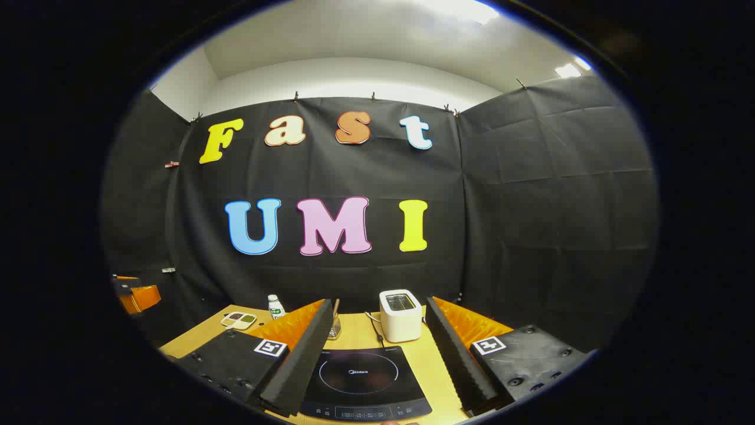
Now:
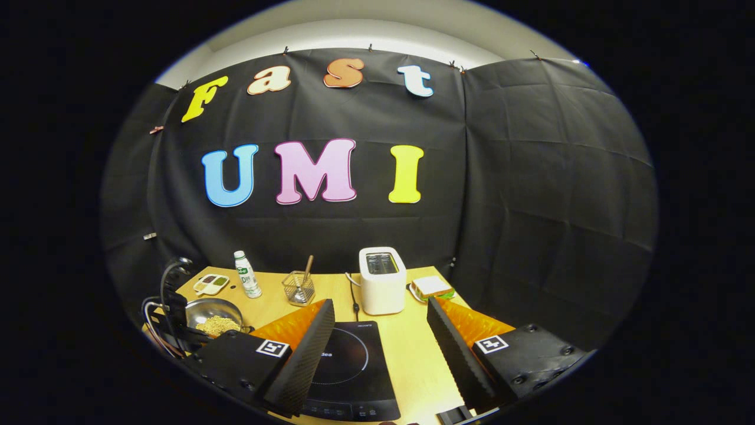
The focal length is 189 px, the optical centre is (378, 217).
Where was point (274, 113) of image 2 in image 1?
[292, 167]
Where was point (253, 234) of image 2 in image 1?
[278, 279]
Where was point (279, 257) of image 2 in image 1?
[306, 300]
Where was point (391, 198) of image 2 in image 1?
[402, 248]
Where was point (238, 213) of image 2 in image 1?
[263, 260]
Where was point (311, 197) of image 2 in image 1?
[332, 249]
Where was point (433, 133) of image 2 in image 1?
[435, 185]
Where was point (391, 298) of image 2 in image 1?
[410, 328]
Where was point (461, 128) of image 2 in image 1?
[458, 177]
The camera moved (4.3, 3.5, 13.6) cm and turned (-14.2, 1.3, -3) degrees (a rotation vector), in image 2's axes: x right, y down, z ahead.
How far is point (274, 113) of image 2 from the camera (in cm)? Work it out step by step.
Match in image 1: (292, 167)
Lens distortion: too large to triangulate
Depth by eye ≈ 67.5 cm
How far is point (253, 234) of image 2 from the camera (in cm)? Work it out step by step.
Match in image 1: (278, 279)
Lens distortion: too large to triangulate
Depth by eye ≈ 79.7 cm
